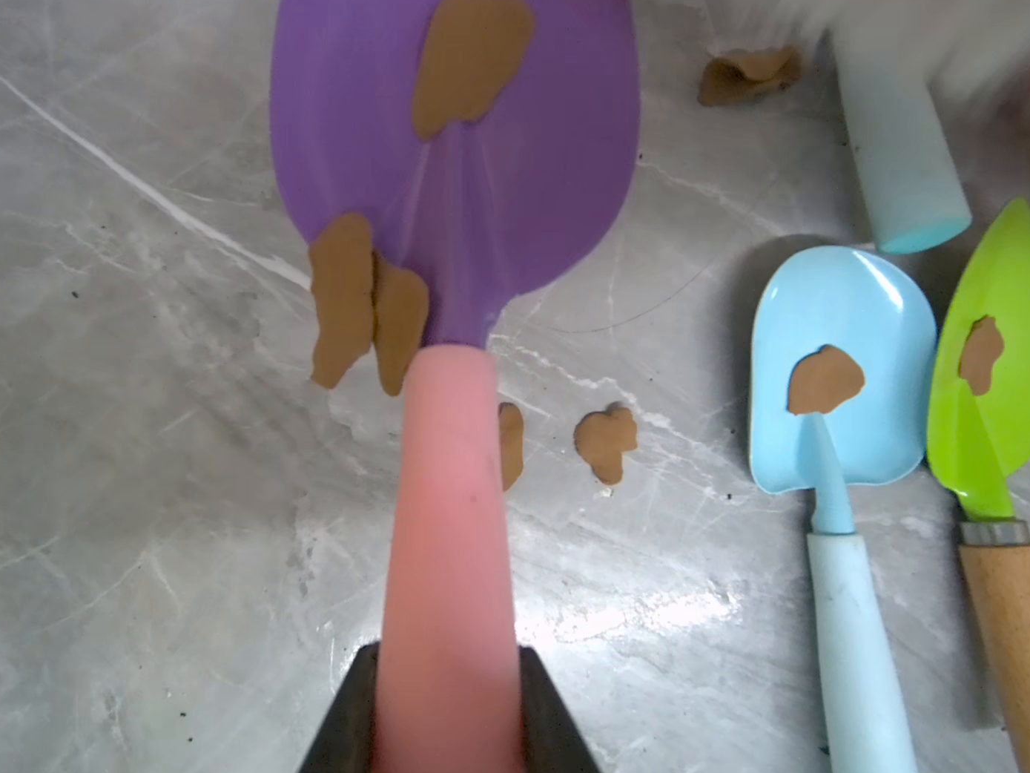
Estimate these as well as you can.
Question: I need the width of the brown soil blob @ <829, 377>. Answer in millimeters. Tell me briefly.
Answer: Around 29 millimeters across.

